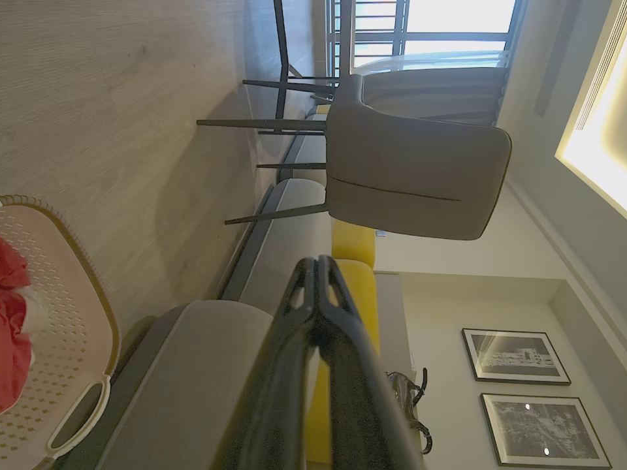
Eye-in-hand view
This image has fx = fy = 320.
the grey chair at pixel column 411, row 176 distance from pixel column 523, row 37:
296.2 centimetres
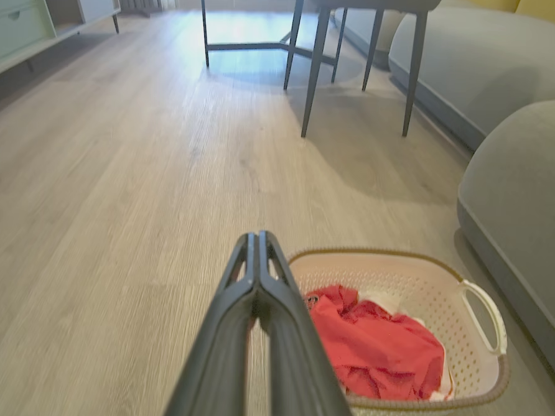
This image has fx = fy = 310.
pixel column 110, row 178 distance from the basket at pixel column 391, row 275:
79.8 centimetres
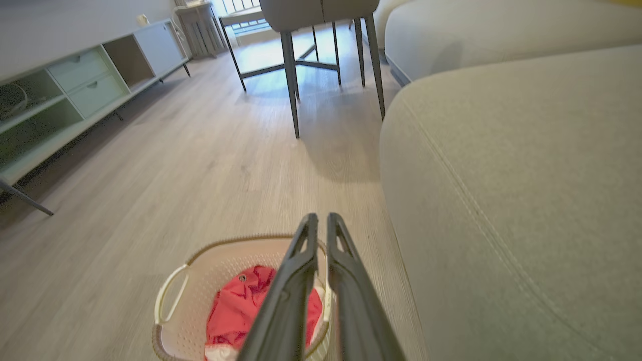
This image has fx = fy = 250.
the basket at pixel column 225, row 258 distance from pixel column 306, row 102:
106.4 centimetres
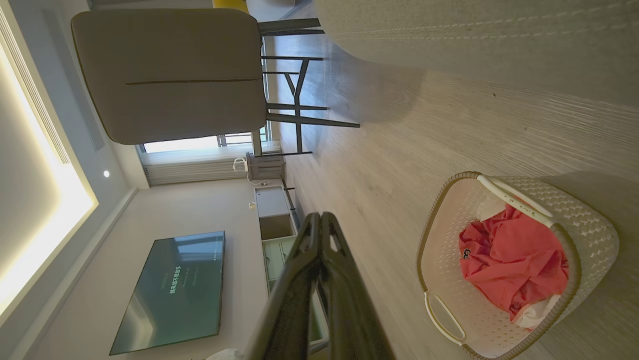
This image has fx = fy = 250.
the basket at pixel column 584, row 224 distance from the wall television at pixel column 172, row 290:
237.3 centimetres
